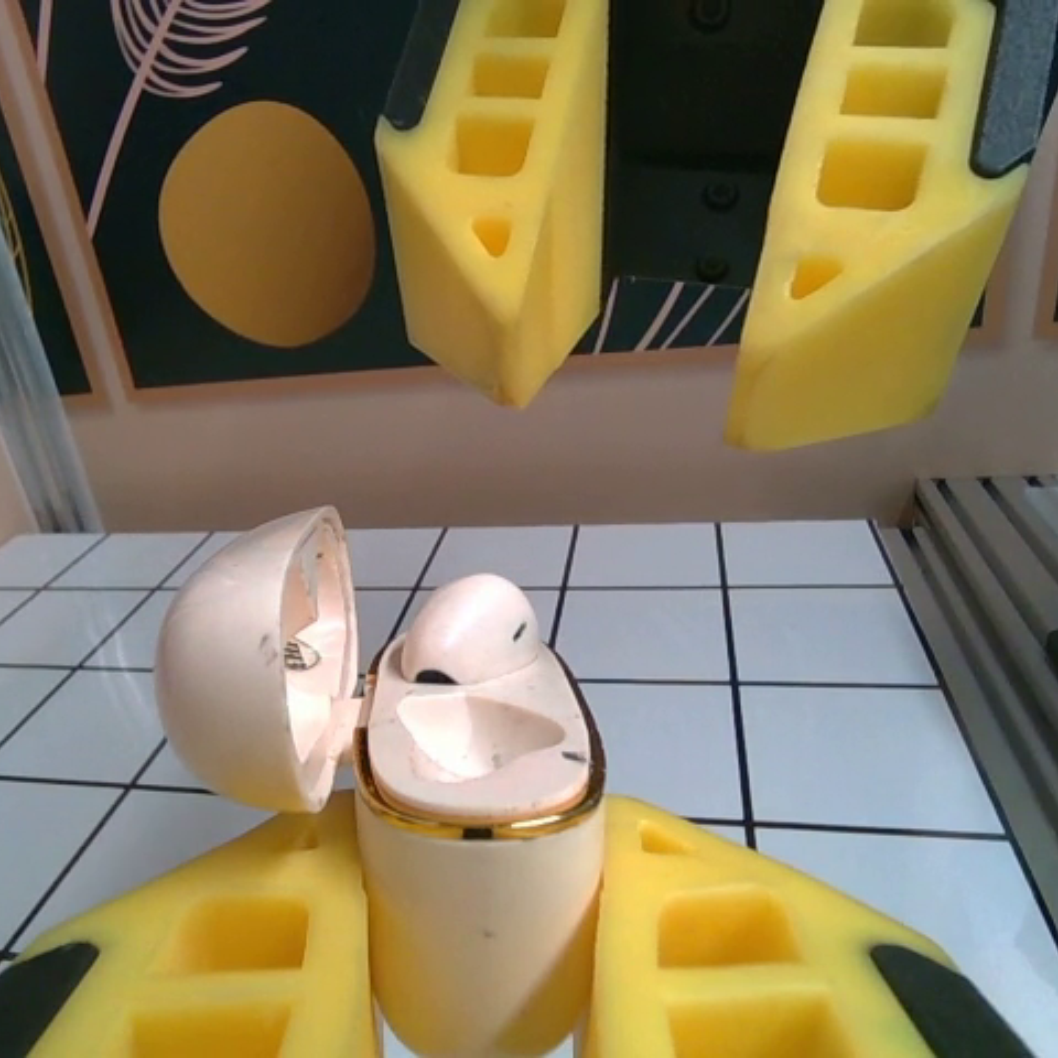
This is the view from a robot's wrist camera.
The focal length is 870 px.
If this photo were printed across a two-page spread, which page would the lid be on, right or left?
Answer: Left
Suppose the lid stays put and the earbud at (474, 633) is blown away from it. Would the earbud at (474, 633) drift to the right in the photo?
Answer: Yes
